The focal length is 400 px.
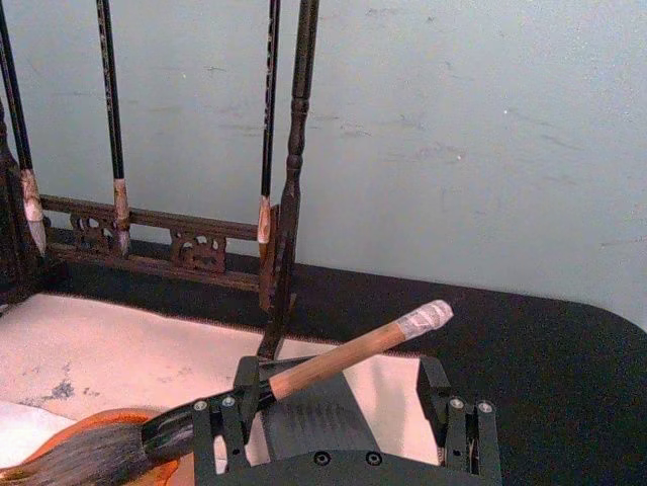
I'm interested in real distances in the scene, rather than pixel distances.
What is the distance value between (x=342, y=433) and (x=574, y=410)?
0.219 meters

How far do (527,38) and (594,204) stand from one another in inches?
7.60

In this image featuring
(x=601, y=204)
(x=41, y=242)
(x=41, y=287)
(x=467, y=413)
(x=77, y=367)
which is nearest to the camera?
(x=467, y=413)

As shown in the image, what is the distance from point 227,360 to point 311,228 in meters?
0.213

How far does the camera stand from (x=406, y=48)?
15.78 inches

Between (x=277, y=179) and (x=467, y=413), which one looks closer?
(x=467, y=413)

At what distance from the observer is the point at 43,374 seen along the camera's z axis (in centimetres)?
30.0

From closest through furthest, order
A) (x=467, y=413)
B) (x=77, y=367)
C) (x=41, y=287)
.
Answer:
(x=467, y=413) < (x=77, y=367) < (x=41, y=287)

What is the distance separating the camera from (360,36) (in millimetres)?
402

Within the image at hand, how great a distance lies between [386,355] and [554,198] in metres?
0.265

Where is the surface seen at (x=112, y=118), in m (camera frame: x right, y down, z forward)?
(-0.155, -0.092, 0.293)

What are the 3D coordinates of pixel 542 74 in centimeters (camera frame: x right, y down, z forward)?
(22.0, -16.8, 39.3)

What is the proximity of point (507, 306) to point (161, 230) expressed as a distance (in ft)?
1.452

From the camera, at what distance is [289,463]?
0.097 metres

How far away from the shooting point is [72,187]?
20.50 inches

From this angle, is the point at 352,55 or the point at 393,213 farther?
the point at 393,213

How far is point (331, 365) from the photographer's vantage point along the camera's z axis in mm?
223

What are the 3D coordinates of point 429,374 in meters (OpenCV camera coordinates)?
(0.041, 0.050, 0.152)

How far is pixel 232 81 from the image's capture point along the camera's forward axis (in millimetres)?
438

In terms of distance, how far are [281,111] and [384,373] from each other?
0.295 m

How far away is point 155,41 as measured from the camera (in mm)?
432

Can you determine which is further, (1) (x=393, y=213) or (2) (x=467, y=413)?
(1) (x=393, y=213)

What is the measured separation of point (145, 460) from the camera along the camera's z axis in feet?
0.669
